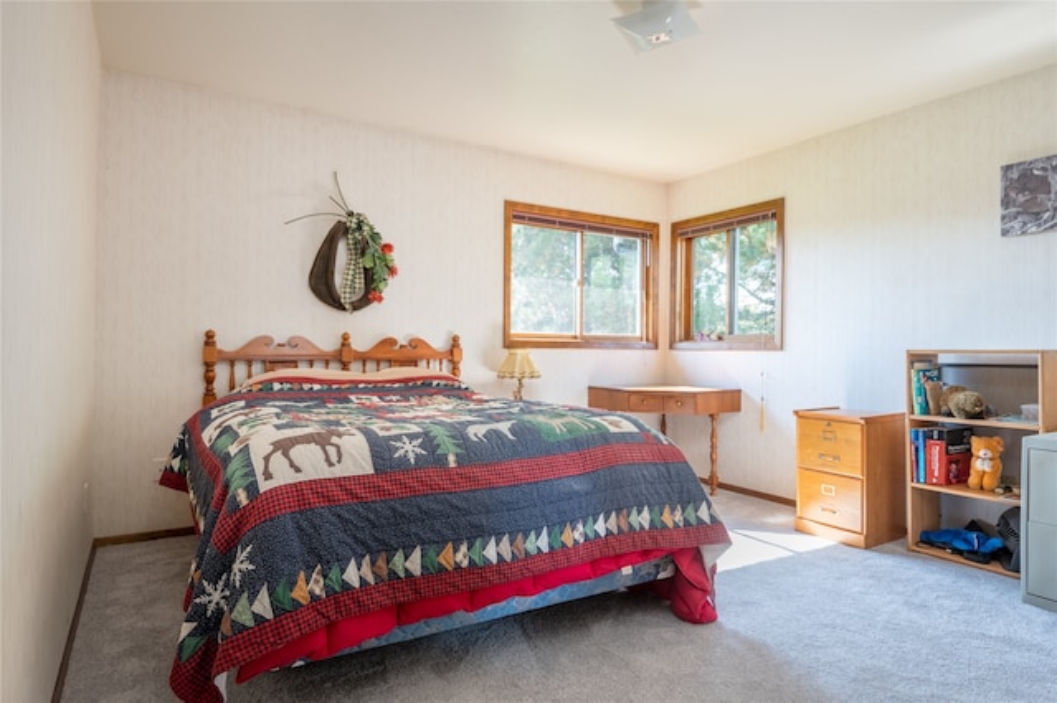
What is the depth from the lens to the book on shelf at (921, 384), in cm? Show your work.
Opposite edges: (924, 360), (924, 415)
True size parallel to the image plane: about 28.1 cm
Size in pixels = 415 - 360 = 55 px
Focal length: about 630 px
Depth = focal length * true size / size in pixels = 630 * 28.1 / 55 = 321.9 cm
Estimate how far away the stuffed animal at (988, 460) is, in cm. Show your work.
Opposite edges: (987, 435), (984, 491)
True size parallel to the image plane: about 26.3 cm
Size in pixels = sqrt((987 - 984)^2 + (491 - 435)^2) = 56 px
Depth = focal length * true size / size in pixels = 630 * 26.3 / 56 = 295.9 cm
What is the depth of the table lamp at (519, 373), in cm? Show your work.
Opposite edges: (508, 350), (522, 399)
True size parallel to the image plane: about 34.8 cm
Size in pixels = sqrt((522 - 508)^2 + (399 - 350)^2) = 51 px
Depth = focal length * true size / size in pixels = 630 * 34.8 / 51 = 429.9 cm
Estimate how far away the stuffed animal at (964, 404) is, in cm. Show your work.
Opposite edges: (940, 403), (986, 403)
True size parallel to the image plane: about 22.2 cm
Size in pixels = 986 - 940 = 46 px
Depth = focal length * true size / size in pixels = 630 * 22.2 / 46 = 304.0 cm
